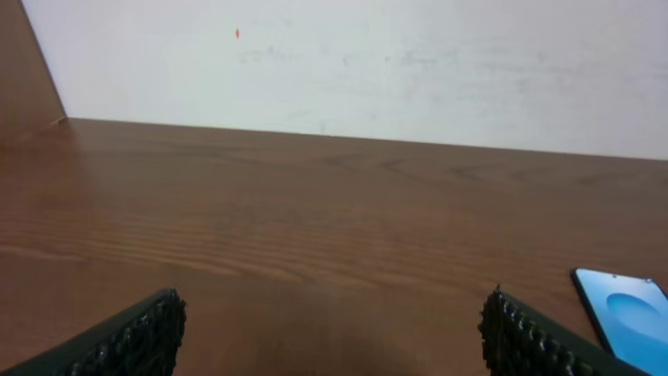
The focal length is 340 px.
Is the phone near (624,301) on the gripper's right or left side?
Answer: Right.
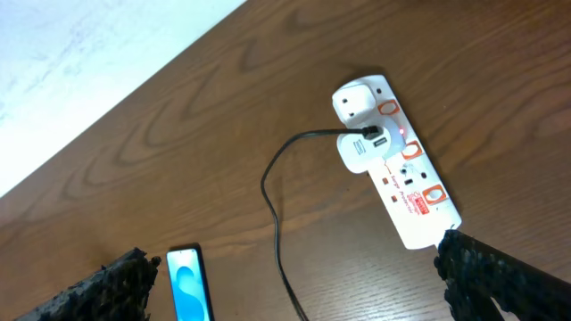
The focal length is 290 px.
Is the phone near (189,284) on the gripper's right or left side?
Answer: Left.
